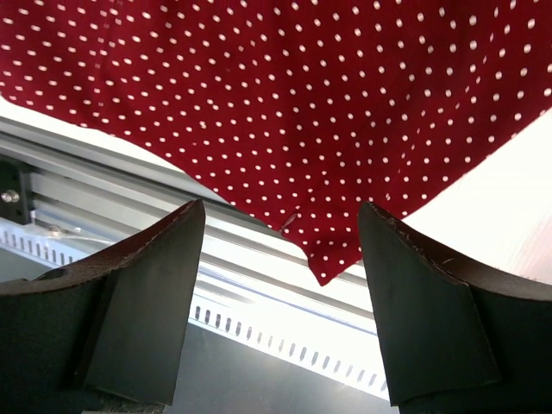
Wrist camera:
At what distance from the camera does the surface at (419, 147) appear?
0.214 m
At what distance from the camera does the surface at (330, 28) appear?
0.200 m
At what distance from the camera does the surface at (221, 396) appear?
0.351 m
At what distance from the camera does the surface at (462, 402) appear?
0.070 m
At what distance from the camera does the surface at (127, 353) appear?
0.080 m
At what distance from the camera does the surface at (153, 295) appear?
0.093 m
